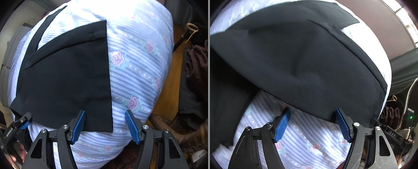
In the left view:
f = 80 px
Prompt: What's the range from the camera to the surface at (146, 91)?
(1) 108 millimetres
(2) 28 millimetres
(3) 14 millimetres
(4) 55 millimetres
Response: 1

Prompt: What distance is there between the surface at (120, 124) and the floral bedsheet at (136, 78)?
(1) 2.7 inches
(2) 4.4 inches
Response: 1

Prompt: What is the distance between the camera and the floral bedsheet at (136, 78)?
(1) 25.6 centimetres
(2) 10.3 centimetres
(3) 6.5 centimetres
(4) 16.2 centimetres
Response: 2

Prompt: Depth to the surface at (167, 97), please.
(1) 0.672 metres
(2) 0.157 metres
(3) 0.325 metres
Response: 1

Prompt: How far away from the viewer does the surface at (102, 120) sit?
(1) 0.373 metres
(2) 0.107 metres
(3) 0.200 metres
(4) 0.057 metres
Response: 2

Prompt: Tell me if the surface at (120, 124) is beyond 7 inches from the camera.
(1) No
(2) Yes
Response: 1

